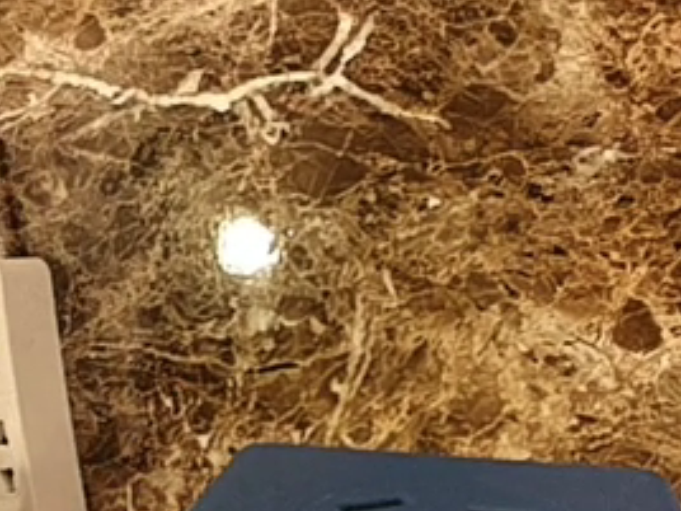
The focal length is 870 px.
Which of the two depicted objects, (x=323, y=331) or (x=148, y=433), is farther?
(x=148, y=433)

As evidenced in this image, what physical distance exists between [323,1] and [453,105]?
0.065 meters

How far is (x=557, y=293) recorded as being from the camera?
0.901 ft

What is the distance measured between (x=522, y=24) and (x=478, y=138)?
0.137ft

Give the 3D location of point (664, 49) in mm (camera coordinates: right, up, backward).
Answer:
(102, 69, -264)

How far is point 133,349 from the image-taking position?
1.115ft

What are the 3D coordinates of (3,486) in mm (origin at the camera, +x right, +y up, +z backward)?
(-139, -90, -329)

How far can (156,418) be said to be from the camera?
334 mm

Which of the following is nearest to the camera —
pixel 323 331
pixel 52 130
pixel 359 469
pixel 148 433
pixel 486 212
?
pixel 359 469

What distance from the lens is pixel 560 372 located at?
273 millimetres

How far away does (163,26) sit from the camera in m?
0.340

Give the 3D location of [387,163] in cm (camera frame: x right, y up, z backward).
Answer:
(1.6, 3.2, -30.0)

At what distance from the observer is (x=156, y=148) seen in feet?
1.111

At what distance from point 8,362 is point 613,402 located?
0.751ft

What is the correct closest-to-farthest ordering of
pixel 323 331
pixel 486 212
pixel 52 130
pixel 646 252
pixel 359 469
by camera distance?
pixel 359 469
pixel 646 252
pixel 486 212
pixel 323 331
pixel 52 130

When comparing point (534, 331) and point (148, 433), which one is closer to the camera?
point (534, 331)

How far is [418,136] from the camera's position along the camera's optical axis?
296mm

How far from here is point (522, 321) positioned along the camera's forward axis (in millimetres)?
279

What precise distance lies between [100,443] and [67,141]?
0.127 m

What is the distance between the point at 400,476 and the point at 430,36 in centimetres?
22.1

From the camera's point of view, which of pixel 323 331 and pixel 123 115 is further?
pixel 123 115

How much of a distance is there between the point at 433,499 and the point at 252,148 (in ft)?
0.787

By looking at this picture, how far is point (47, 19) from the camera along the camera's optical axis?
366 mm
